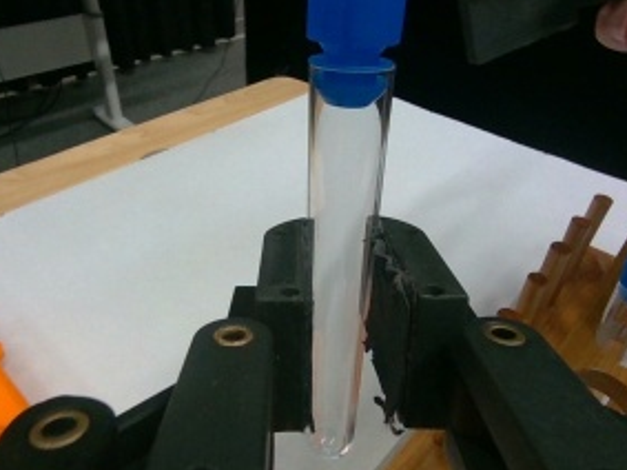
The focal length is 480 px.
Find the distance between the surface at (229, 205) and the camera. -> The camera is 37.4 cm from the surface at (229, 205).
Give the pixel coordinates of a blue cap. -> (353, 27)
